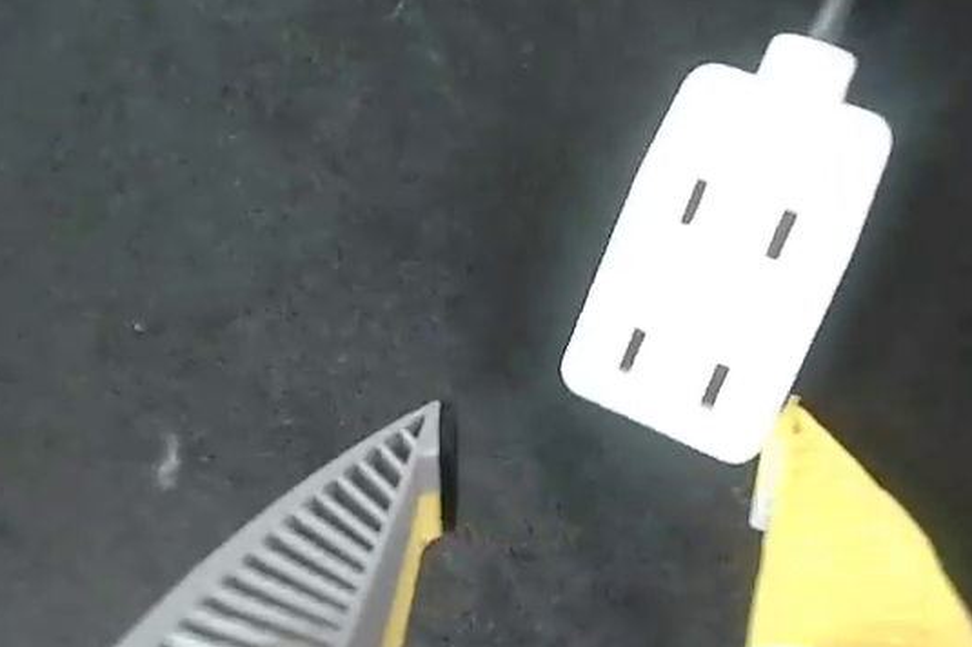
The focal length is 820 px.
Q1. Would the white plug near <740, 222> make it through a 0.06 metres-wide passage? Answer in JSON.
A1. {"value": true}

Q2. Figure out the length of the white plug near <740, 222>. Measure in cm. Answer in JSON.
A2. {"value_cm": 5.6}

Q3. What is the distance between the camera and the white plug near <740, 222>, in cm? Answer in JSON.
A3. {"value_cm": 11.2}

